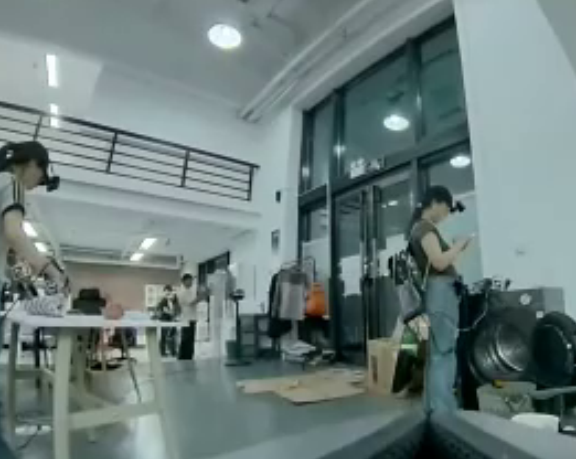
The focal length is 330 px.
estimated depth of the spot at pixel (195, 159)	6.24 m
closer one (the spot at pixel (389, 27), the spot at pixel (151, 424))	The spot at pixel (151, 424)
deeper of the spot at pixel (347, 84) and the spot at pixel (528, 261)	The spot at pixel (347, 84)
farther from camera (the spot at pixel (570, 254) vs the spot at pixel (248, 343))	The spot at pixel (248, 343)
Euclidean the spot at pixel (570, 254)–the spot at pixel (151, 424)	3.38 m
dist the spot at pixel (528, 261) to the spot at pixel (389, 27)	3.68 m
